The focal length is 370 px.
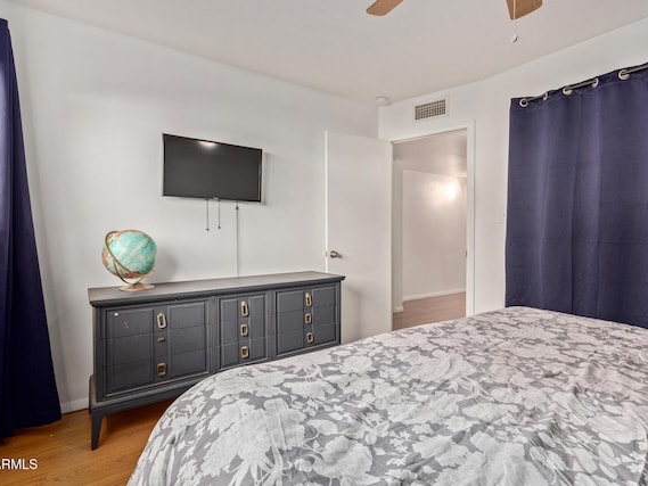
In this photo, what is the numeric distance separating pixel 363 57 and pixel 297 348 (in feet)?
7.31

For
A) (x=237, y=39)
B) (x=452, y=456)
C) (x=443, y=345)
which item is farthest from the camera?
(x=237, y=39)

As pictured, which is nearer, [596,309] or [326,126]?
[596,309]

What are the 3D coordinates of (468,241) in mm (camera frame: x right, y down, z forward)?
(1284, -10, 3268)

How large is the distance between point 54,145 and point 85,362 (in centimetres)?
141

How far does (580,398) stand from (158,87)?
292cm

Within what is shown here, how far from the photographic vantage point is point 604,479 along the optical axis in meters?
0.70

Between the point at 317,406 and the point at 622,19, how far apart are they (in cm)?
291

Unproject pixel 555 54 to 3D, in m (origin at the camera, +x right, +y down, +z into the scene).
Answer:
(1.70, -1.39, 2.71)

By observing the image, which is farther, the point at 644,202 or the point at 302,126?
the point at 302,126

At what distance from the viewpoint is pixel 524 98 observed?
2.78 metres

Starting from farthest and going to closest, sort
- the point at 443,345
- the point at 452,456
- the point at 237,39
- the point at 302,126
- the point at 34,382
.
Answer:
the point at 302,126
the point at 237,39
the point at 34,382
the point at 443,345
the point at 452,456

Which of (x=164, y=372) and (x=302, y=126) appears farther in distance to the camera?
(x=302, y=126)

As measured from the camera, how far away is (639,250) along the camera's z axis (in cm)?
222

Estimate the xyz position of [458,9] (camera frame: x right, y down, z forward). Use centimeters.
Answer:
(78, -136, 214)

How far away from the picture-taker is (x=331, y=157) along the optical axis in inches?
135

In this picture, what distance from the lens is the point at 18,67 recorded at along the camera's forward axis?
2180mm

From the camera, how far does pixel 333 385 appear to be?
43.5 inches

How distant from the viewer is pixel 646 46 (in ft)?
7.49

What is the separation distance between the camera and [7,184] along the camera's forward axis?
192 centimetres

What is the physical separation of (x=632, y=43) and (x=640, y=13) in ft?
0.59

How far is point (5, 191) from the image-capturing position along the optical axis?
1911mm

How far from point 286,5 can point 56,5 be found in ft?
4.48
